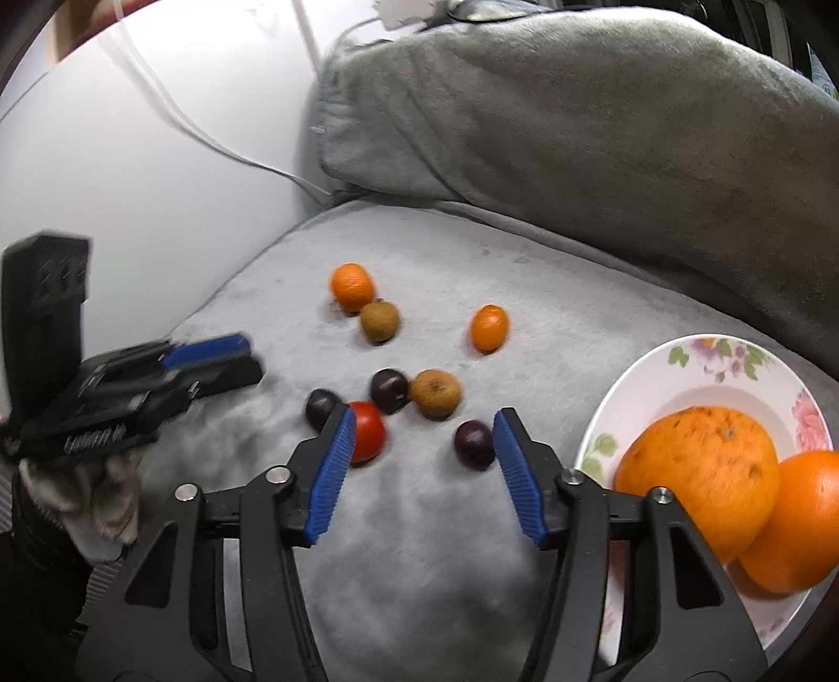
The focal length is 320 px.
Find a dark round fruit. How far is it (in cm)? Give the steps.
Pixel: (388, 384)
Edge pixels: (376, 373), (404, 406)
Size in the image = √((404 - 376)² + (406 - 373)²) = 43 px
Actual size ≈ 2.4 cm
Depth = focal length · actual size / size in the image = 320 · 2.4 / 43 = 17.9 cm
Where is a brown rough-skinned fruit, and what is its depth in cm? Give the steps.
Pixel: (435, 392)
Edge pixels: (417, 374), (453, 410)
Size in the image = √((453 - 417)² + (410 - 374)²) = 51 px
Actual size ≈ 2.7 cm
Depth = focal length · actual size / size in the image = 320 · 2.7 / 51 = 16.9 cm
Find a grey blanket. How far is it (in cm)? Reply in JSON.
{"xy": [633, 134], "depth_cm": 14.3}
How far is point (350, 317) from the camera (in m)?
0.24
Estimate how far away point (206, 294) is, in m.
0.33
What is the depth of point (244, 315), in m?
0.28
